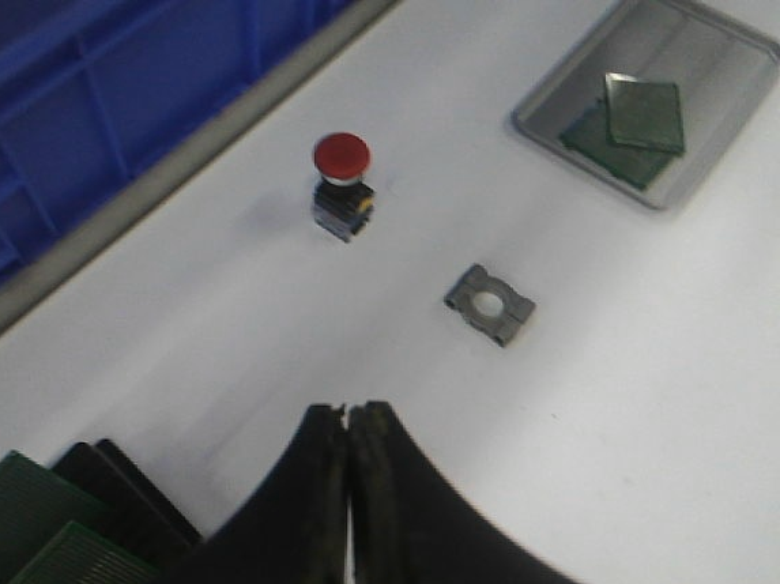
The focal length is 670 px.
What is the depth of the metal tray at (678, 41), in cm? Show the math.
Physical span ~ 15.5 cm
Edge pixels: (583, 39), (728, 145)
Apparent span = sqrt((728 - 583)**2 + (145 - 39)**2) = 180 px
Depth = focal length * physical span / apparent span = 670 * 15.5 / 180 = 57.7 cm
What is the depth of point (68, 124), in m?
0.405
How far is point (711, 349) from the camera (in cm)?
45.7
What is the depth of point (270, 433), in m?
0.431
